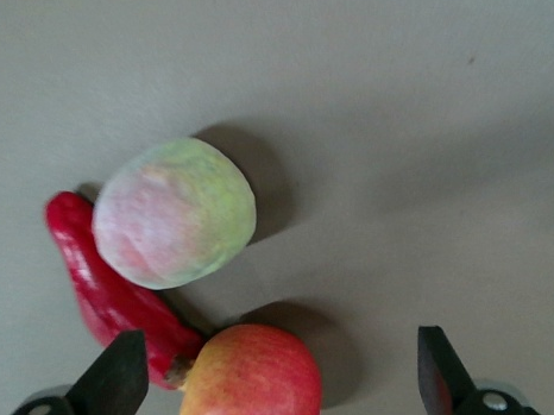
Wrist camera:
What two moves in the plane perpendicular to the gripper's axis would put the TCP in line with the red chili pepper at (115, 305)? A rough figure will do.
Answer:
10 cm left, then 3 cm down
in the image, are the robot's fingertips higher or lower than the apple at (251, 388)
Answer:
higher
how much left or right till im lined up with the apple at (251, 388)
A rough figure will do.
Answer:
2 cm left
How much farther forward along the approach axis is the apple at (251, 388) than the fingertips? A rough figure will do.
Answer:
6 cm
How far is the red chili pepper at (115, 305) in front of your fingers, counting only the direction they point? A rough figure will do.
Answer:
10 cm
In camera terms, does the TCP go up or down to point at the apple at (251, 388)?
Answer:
down
